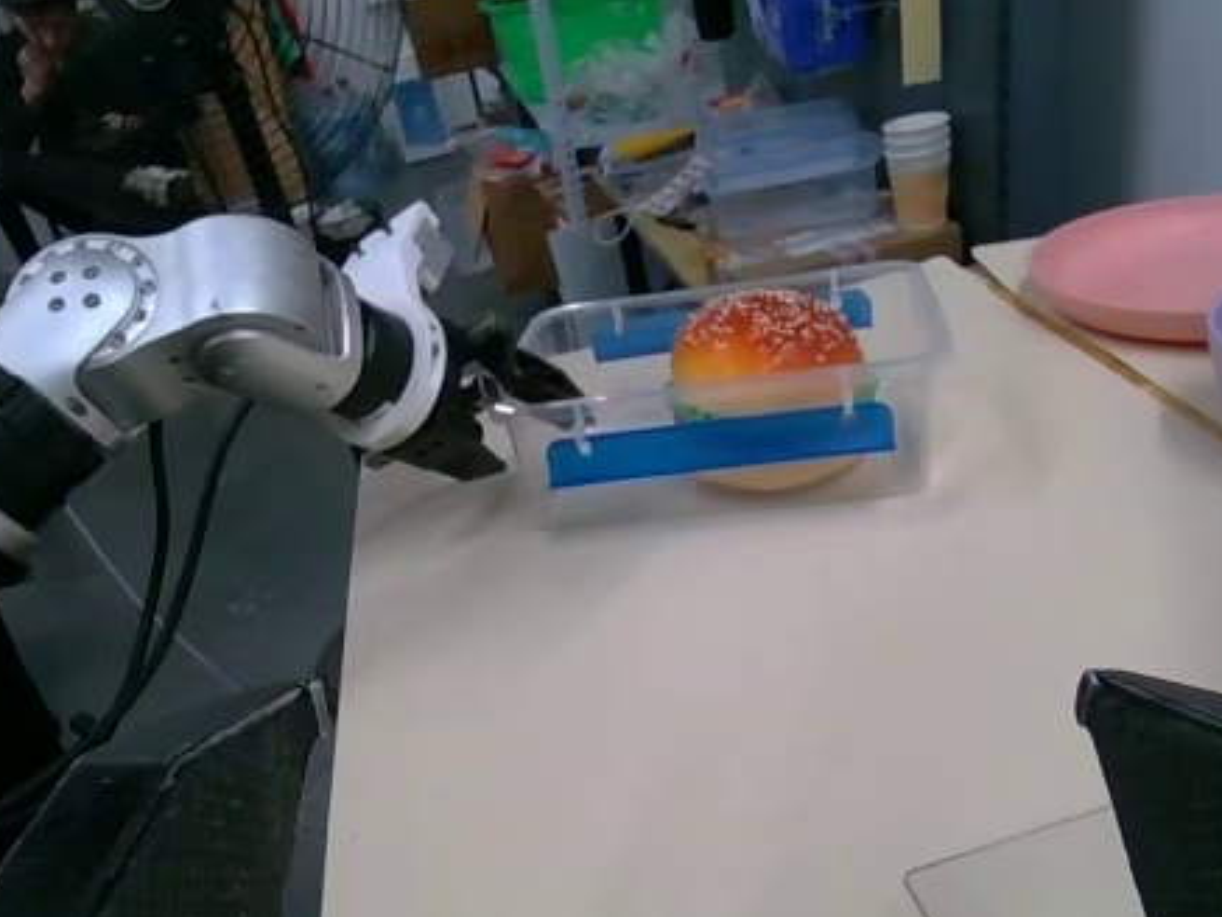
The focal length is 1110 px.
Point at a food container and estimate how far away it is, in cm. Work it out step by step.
Pixel: (647, 445)
Edge pixels: (510, 431), (928, 373)
Size in the image = √((928 − 510)² + (431 − 373)²) = 422 px
Actual size ≈ 17.7 cm
Distance from the camera = focal length × actual size / size in the image = 1110 × 17.7 / 422 = 46.6 cm
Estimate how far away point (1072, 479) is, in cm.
46.7
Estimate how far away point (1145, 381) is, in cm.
52.9
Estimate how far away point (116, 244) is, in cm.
39.5
